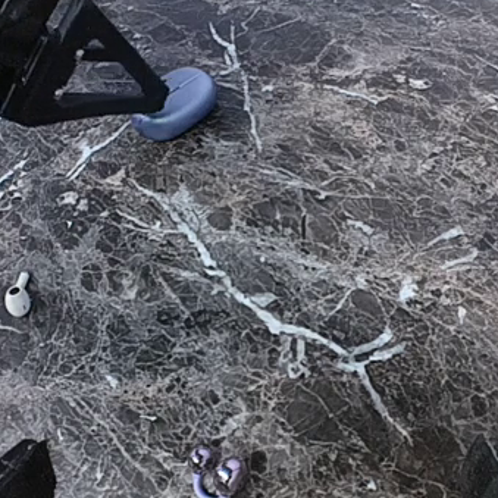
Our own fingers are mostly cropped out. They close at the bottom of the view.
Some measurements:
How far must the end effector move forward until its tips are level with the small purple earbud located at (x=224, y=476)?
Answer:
Approx. 68mm
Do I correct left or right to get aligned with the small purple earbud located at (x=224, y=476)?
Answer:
Left
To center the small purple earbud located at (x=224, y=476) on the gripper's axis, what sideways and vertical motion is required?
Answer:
Left 14mm / down 96mm
